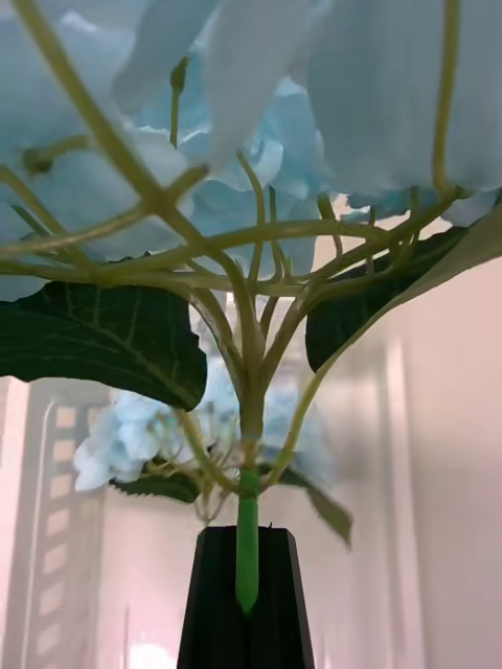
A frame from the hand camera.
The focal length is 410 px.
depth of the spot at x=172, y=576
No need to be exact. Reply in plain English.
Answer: Around 13 inches.
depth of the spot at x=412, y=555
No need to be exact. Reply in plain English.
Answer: Around 13 inches.
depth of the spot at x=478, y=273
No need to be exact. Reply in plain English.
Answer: Around 14 inches.
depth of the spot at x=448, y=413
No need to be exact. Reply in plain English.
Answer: Around 14 inches.
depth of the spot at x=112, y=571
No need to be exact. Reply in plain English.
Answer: Around 13 inches.
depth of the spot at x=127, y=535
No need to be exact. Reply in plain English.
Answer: Around 14 inches.
